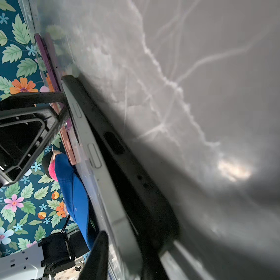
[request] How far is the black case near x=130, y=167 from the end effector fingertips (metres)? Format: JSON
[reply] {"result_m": 0.04}
